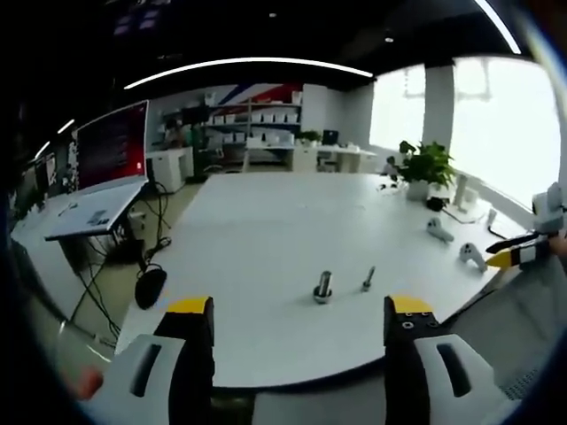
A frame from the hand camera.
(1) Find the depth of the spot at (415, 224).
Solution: ~0.635 m.
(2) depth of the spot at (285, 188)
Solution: ~0.928 m.
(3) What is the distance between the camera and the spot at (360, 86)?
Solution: ~4.217 m.
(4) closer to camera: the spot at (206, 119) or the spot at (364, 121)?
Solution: The spot at (206, 119).
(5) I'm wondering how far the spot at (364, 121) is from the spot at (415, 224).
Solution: ~4.596 m.
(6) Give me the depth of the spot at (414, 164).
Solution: ~0.841 m.
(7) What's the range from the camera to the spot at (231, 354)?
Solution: ~0.216 m.
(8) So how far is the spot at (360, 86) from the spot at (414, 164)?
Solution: ~4.970 m.
